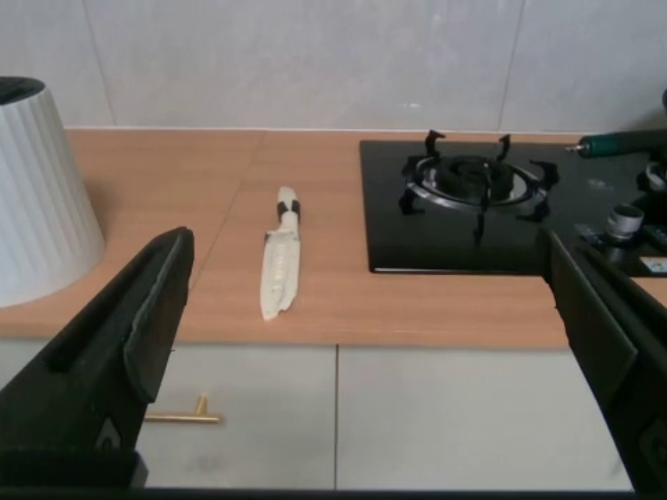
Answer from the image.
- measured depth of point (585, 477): 681mm
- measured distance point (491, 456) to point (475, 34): 744mm
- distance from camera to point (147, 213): 609mm
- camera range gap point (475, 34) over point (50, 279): 389mm
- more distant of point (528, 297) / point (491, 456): point (491, 456)
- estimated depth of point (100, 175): 707mm
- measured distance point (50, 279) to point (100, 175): 283mm
